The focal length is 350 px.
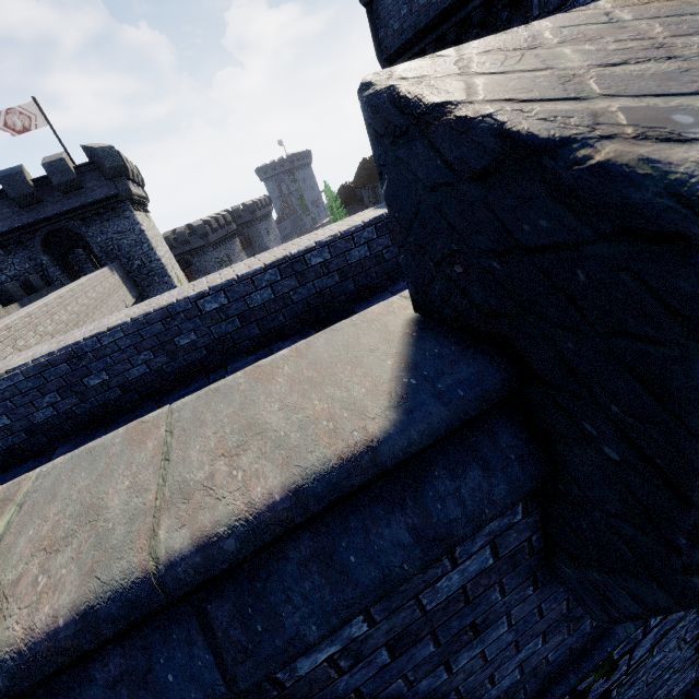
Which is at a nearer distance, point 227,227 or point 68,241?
point 68,241

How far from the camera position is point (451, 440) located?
1.26 m

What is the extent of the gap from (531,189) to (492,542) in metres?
1.34

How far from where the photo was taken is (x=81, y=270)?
1224 inches

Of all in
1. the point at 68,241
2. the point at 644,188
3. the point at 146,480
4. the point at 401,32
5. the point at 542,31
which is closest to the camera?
the point at 644,188

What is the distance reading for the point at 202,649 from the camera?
3.36 feet

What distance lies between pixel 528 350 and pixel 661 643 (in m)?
6.92

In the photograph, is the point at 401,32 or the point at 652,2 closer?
the point at 652,2

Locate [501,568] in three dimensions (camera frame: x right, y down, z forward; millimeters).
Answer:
(679, 975, 1557)

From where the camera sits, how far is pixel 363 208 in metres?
65.8

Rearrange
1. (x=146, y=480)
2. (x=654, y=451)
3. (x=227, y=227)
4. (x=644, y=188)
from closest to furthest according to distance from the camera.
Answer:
(x=644, y=188), (x=654, y=451), (x=146, y=480), (x=227, y=227)

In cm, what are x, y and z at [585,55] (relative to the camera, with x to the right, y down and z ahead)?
(75, -94, 111)

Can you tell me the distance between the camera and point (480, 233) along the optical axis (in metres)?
1.08

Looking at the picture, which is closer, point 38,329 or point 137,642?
point 137,642

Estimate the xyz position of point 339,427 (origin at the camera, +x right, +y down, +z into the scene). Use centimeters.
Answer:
(-3, 26, 117)

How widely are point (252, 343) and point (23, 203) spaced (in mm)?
26859

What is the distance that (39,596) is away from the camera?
3.14 ft

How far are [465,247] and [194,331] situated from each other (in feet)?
13.6

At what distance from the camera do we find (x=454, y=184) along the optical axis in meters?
1.08

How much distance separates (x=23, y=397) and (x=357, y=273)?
14.4ft

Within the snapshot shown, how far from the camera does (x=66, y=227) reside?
76.9 feet

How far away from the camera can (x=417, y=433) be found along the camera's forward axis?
1.12 m

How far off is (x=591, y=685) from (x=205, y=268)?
5495cm
